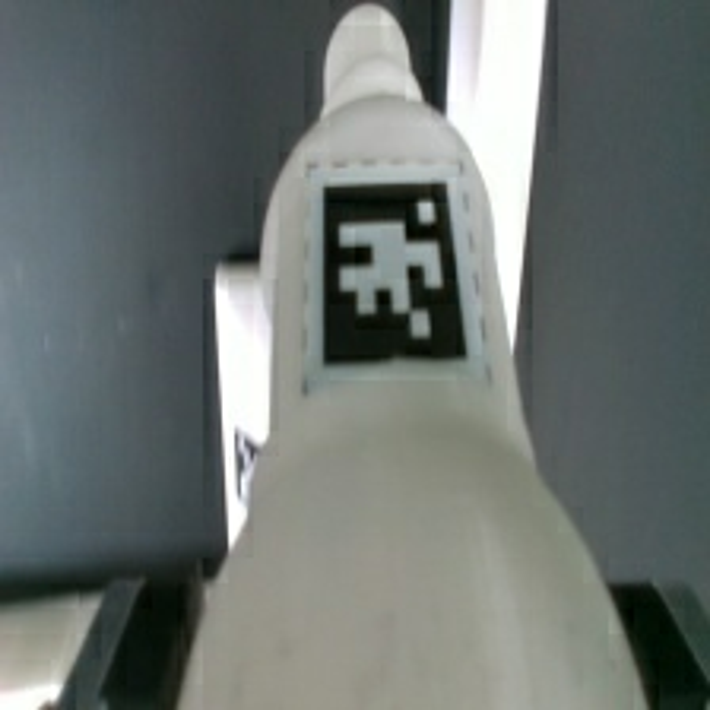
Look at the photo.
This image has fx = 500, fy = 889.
If I drew a straight line from the spot at (229, 153) to the spot at (160, 213), how long would it be, in cm? Roughly is fine.

Approx. 3cm.

Depth-wise, the spot at (578, 353) or the spot at (229, 153): which comes first?

The spot at (229, 153).

I need to know which of the spot at (651, 359) and the spot at (80, 87) is farther from the camera.

The spot at (651, 359).

Tell me the distance from the viewpoint to the spot at (207, 118). (Unit: cm) Roughly is fine.

Approx. 18cm.

Estimate the true distance between the spot at (578, 353) and the spot at (131, 274). (Unit: cm) Roughly is fine.

Approx. 19cm.

Say how far the spot at (651, 359) is from the spot at (207, 118). (Unit: cm) Roughly is fine.

Approx. 20cm.

Depth of the spot at (160, 213) from the viewer, in cm? Roughly is fine.

Approx. 18cm.

